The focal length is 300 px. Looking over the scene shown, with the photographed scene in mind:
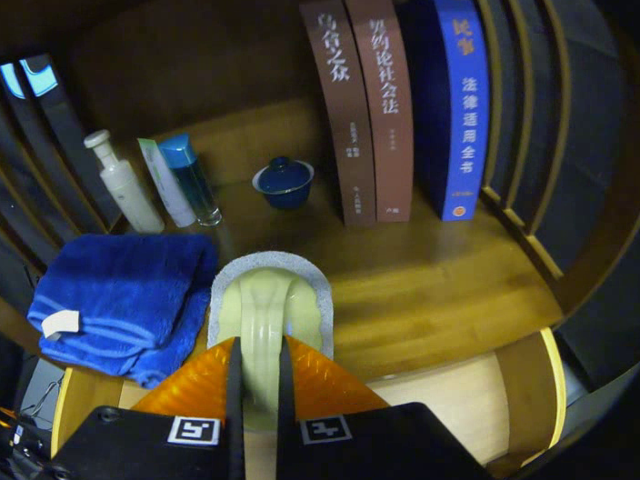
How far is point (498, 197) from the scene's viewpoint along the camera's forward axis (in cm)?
30.7

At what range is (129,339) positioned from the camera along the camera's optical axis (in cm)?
19.4

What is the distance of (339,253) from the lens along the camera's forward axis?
1.007 ft

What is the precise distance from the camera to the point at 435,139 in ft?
0.90

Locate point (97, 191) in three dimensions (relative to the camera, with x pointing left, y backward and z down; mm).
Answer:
(331, -352, -81)

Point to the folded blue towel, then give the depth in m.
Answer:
(124, 299), 0.207 m

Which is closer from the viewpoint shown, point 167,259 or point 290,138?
point 167,259

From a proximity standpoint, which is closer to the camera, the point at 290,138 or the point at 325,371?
the point at 325,371

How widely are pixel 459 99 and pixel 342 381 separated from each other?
251 mm

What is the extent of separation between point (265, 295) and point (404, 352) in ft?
0.46

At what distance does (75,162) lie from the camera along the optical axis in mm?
303

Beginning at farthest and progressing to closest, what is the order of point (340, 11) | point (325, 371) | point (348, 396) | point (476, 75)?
point (476, 75) → point (340, 11) → point (325, 371) → point (348, 396)

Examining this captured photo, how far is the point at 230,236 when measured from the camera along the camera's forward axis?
0.35 metres

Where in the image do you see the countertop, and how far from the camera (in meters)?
[428,290], 0.256 meters

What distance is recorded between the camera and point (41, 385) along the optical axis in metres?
0.64

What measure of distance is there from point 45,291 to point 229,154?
1.091 ft

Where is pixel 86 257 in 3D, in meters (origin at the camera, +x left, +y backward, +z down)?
(0.237, -0.238, 0.026)

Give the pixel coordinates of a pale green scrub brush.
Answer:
(269, 308)

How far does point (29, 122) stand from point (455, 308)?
532 millimetres

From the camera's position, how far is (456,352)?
205 mm
